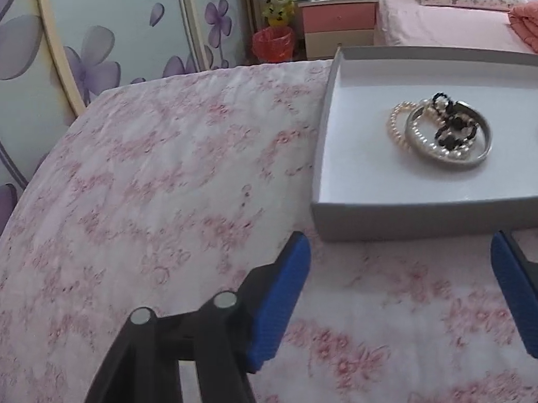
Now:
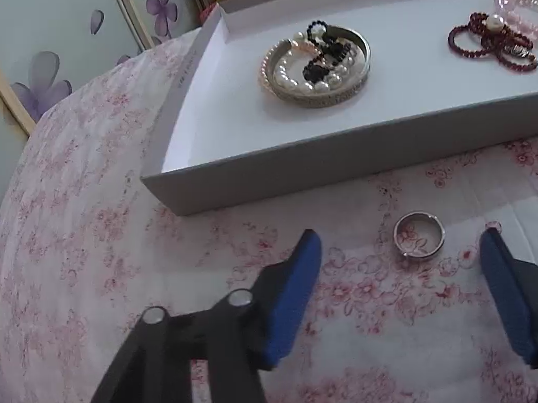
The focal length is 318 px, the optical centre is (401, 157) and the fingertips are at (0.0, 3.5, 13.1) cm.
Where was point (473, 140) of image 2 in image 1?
out of view
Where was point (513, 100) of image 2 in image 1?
out of view
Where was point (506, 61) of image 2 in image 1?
out of view
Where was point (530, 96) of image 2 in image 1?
out of view
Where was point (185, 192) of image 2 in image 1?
[343, 223]
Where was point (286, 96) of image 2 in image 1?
[425, 157]
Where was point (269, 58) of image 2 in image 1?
[403, 117]
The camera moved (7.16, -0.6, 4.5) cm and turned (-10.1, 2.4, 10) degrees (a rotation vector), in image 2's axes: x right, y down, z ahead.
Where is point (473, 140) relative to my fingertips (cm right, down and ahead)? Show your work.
Match in image 1: out of view, so can't triangulate
Depth by eye: about 14.7 cm
Right of the camera = (x - centre x) * depth / focal length = (473 - 401) * 14.7 / 318 = 3.3 cm
Down from the camera = (y - centre y) * depth / focal length = (140 - 157) * 14.7 / 318 = -0.8 cm
From the fingertips = (right, down, depth) - fingertips = (3.3, -0.8, 14.7) - (0.0, 3.5, 13.1) = (3.3, -4.3, 1.6) cm
Between the fingers? no
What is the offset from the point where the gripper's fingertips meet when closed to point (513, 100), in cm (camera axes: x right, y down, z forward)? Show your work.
Match in image 1: out of view, so can't triangulate
Depth by eye: about 13.1 cm
Right of the camera: about 4.9 cm
Down from the camera: about -2.5 cm
From the fingertips = (right, down, depth) - fingertips = (4.9, -2.5, 13.1) - (0.0, 3.5, 13.1) = (4.9, -6.0, 0.0) cm
Between the fingers? no
